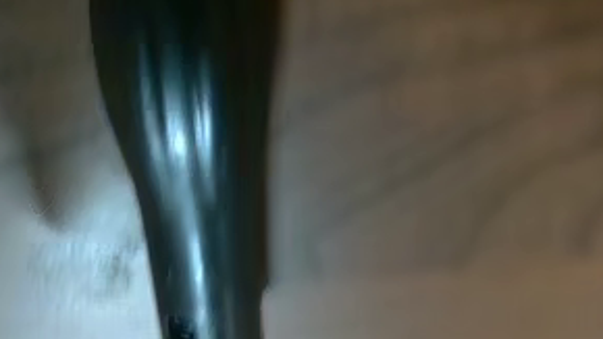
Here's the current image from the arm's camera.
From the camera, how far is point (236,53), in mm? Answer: 89 millimetres or so.
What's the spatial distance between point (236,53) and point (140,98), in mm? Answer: Just about 14 millimetres.
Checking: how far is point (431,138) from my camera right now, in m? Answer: It's about 0.114 metres away.
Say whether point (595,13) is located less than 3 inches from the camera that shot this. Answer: no
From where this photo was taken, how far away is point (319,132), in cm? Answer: I'd estimate 11.2 centimetres.
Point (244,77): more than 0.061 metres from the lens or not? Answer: yes
